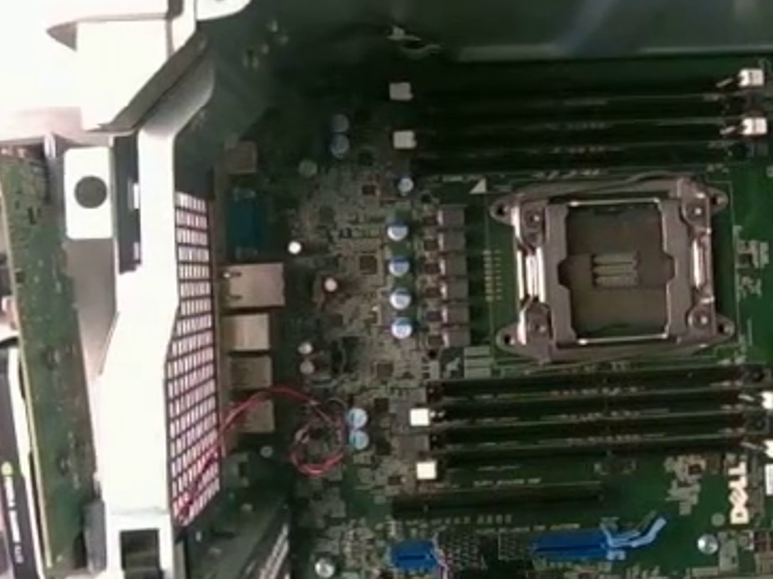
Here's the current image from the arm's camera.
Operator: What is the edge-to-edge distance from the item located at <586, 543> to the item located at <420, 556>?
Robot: approximately 4.1 cm
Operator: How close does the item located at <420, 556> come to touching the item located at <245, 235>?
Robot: approximately 13.7 cm
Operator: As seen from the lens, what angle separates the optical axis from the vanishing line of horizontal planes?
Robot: approximately 87 degrees
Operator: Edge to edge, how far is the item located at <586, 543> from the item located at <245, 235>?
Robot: approximately 16.8 cm
